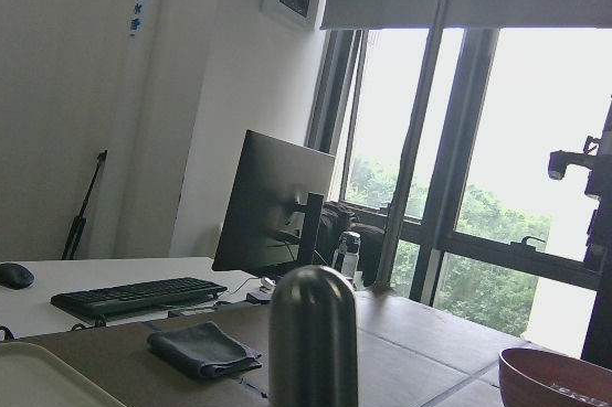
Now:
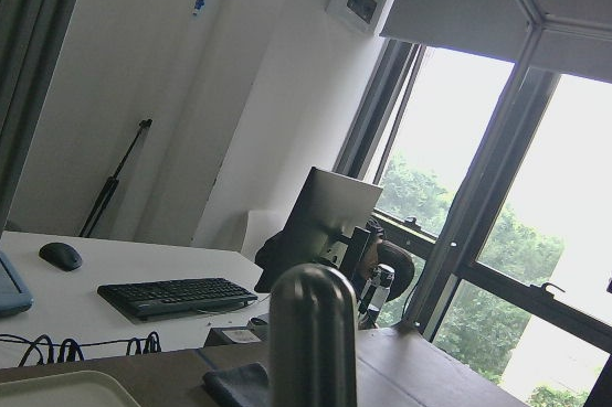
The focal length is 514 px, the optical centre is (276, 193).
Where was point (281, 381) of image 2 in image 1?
on the gripper
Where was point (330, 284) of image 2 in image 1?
on the gripper
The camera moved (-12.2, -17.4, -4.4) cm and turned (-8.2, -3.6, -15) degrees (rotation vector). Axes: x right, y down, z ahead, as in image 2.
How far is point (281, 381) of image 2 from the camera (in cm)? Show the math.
Match in image 1: it moves with the camera, so can't triangulate
Estimated depth ≈ 12.2 cm
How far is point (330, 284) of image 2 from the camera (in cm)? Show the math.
Match in image 1: it moves with the camera, so can't triangulate
Estimated depth ≈ 12.6 cm
